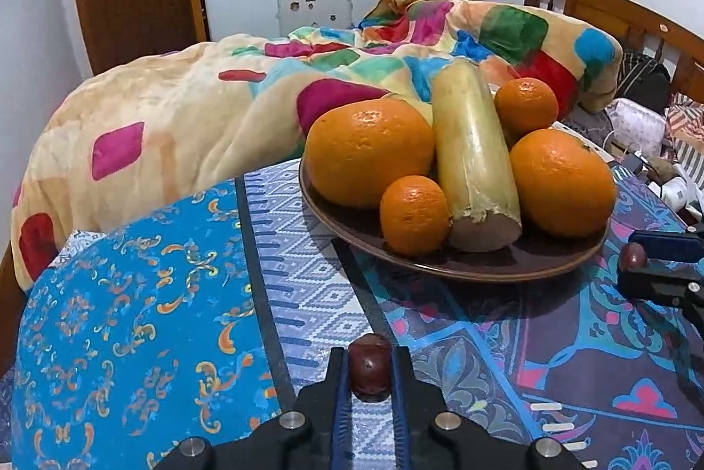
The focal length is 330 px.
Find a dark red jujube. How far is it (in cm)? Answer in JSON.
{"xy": [369, 374], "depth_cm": 11.6}
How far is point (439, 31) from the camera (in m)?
0.632
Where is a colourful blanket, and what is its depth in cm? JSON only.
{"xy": [211, 107], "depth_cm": 36.3}
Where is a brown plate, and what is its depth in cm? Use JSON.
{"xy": [478, 267], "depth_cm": 13.5}
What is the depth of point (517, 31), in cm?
48.7
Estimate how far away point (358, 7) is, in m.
1.462
